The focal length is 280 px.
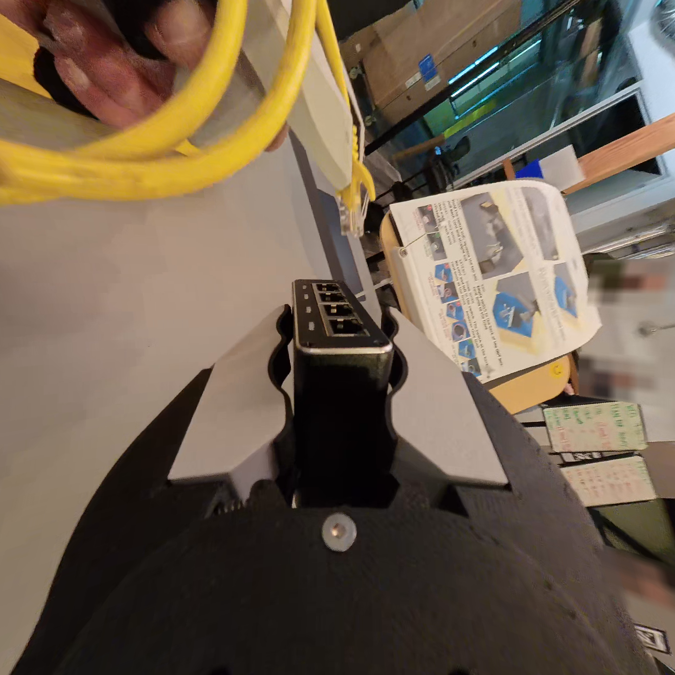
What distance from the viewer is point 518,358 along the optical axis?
1.380ft

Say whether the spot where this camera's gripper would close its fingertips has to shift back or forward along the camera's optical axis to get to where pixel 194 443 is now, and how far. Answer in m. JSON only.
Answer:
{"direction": "back", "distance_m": 0.084}

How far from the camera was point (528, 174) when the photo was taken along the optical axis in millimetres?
1364

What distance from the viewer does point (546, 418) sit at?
4.198 feet

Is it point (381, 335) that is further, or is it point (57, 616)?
point (381, 335)

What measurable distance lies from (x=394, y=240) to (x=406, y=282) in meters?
0.07

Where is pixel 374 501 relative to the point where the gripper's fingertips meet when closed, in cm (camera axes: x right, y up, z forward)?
(1.2, -6.9, -5.9)

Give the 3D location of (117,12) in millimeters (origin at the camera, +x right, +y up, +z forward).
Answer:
(-64, 95, 83)

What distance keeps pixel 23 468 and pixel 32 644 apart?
221 mm

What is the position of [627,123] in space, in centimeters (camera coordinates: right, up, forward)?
(302.0, 222.9, 295.1)

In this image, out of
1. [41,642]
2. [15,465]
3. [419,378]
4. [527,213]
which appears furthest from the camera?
[527,213]

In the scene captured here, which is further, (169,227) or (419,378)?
(169,227)

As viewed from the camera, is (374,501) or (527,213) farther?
(527,213)

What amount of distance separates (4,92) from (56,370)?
0.23 metres

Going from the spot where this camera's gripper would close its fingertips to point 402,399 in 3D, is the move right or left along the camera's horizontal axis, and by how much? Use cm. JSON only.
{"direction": "right", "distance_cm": 1.8}

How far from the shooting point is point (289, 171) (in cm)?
53.5

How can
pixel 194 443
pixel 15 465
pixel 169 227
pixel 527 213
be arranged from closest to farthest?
pixel 194 443 < pixel 15 465 < pixel 169 227 < pixel 527 213

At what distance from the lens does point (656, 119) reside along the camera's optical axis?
105.15 inches

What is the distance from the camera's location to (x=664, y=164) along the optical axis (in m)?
2.72

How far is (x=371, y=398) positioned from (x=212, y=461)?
0.141 ft

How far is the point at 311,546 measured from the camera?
4.8 cm

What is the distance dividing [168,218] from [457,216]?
38.3 cm

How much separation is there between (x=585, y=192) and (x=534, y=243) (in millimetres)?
4119

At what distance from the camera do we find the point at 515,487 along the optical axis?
0.199 feet

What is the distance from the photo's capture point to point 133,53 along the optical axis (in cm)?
11.4

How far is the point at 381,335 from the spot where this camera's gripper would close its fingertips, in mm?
72

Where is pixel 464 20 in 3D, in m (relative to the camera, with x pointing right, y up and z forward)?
(1.190, 2.972, 2.652)
